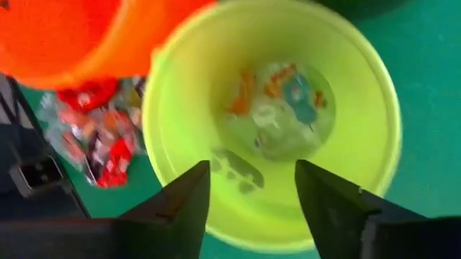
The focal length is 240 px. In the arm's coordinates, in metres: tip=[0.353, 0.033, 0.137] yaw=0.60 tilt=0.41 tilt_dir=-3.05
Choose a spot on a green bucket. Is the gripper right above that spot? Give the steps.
Green bucket: at (274, 114)
Where the gripper would land: (290, 130)
Gap right in the picture ~ -0.016 m
Gap up in the picture ~ 0.014 m
Picture right, in the arm's axes = (cos(yaw), sin(yaw)) = (cos(0.60), sin(0.60)) = (0.825, 0.565)
Picture up, in the arm's axes = (-sin(yaw), cos(yaw)) = (-0.565, 0.825)
Move = gap right * picture right + gap up * picture up = -0.016 * (0.825, 0.565) + 0.014 * (-0.565, 0.825) = (-0.021, 0.003) m
New position = tip + move = (0.353, 0.033) + (-0.021, 0.003) = (0.332, 0.036) m
Length of the move = sqrt((-0.021)**2 + 0.003**2) = 0.021 m
Lined up (within 0.02 m)? 0.021 >= 0.02, so no
